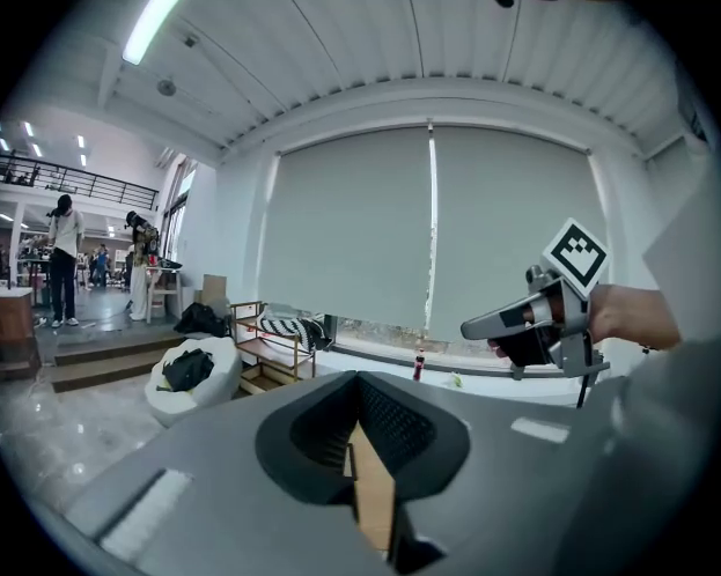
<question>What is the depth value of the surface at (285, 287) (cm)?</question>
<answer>169.3 cm</answer>
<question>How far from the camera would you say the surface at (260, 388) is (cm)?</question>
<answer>118.2 cm</answer>
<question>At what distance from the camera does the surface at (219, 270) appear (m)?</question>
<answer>1.817 m</answer>
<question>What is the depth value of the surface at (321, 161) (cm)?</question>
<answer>157.4 cm</answer>
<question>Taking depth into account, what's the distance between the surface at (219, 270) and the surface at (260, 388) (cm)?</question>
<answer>153.8 cm</answer>
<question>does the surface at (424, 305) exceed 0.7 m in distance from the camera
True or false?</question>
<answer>True</answer>
